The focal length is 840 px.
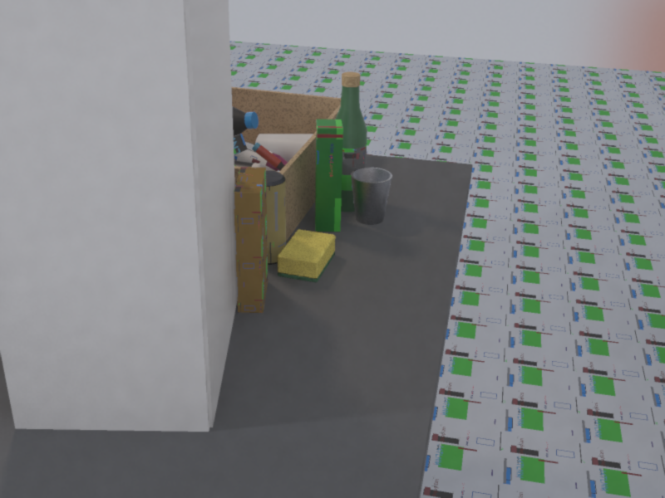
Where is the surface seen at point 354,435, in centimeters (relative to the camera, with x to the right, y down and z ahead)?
(2.4, 20.4, 91.7)

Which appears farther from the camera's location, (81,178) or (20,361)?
(20,361)

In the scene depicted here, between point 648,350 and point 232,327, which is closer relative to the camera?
point 232,327

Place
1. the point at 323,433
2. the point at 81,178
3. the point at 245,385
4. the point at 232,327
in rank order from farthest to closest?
the point at 232,327 > the point at 245,385 > the point at 323,433 > the point at 81,178

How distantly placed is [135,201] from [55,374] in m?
0.226

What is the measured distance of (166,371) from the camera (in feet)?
2.888

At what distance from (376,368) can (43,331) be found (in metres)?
0.394

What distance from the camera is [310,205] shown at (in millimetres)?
1442

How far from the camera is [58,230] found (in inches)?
31.67

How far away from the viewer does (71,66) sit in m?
0.732

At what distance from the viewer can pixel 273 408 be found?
0.955 m

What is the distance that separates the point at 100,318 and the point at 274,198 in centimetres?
41.5

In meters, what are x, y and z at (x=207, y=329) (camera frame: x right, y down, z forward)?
(-0.129, 0.083, 0.867)

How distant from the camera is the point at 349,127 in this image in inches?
53.87

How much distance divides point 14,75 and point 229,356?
1.467ft

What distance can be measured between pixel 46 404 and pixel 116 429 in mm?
79

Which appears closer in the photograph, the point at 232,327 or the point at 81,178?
the point at 81,178

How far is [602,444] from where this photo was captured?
217.6cm

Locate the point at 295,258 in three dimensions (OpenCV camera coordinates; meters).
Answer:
(-0.053, 0.014, 1.207)

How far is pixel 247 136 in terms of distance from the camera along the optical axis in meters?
1.692

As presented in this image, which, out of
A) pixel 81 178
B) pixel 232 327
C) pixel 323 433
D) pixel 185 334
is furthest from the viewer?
pixel 232 327

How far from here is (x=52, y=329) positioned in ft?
2.810

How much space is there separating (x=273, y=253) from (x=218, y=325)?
1.003 ft
